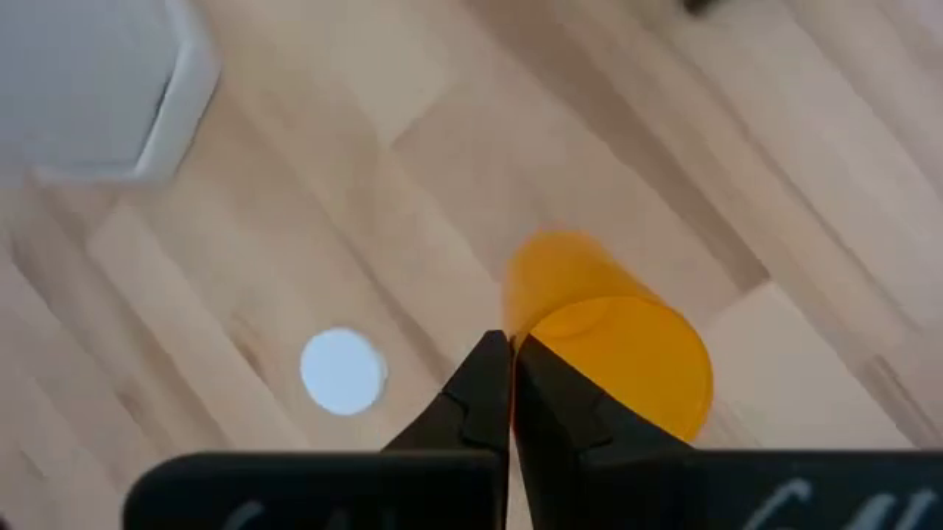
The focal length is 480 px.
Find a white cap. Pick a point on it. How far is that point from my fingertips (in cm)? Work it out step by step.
Where the fingertips would meet: pixel (515, 349), depth ≈ 10.9 cm
White cap: pixel (342, 362), depth ≈ 24.9 cm
Forward = object depth - fingertip depth = 24.9 - 10.9 = 14.0 cm
Right of the fingertips ≈ -7.6 cm
Down from the fingertips ≈ 3.1 cm
Straight-line distance = √(forward² + right² + down²) = √(14.0² + (-7.6)² + 3.1²) = 16.2 cm
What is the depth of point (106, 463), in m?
0.30
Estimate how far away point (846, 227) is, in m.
0.19
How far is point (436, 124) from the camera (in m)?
0.22
